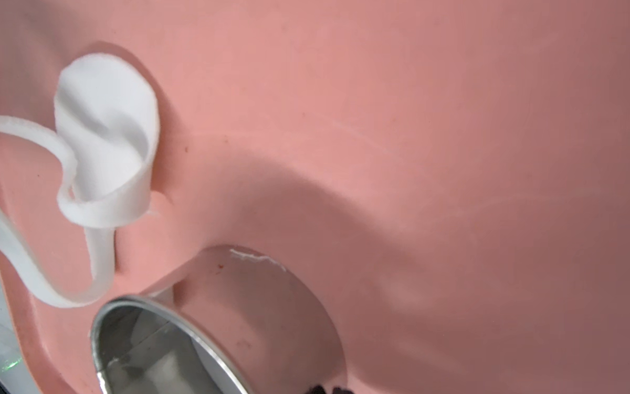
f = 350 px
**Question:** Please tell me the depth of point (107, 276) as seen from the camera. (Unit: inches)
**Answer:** 5.5 in

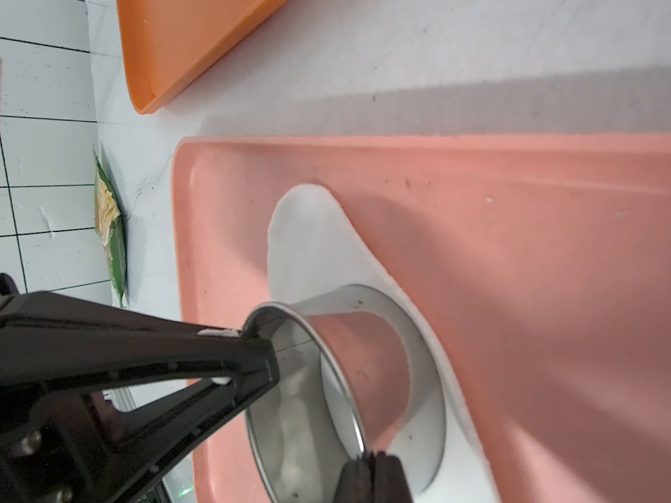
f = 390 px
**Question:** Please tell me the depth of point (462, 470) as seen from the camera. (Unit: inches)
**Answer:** 4.3 in

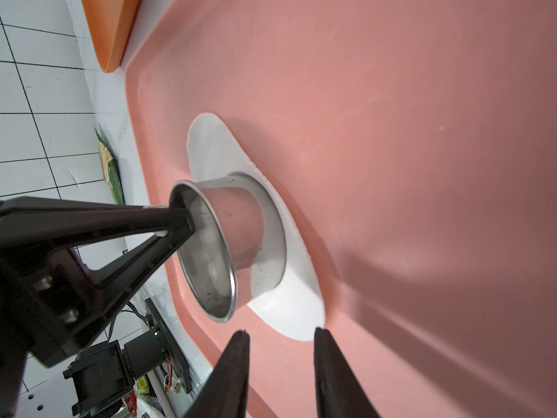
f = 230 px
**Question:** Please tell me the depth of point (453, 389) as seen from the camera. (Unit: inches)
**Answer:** 3.1 in

